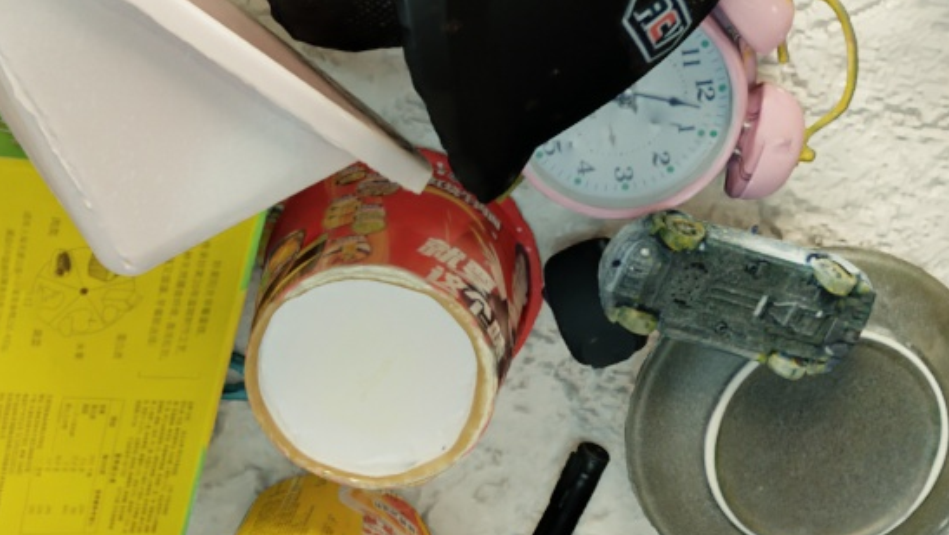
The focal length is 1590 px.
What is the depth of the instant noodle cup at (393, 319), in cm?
71.6
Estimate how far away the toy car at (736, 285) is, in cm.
68.5
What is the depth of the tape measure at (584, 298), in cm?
72.7
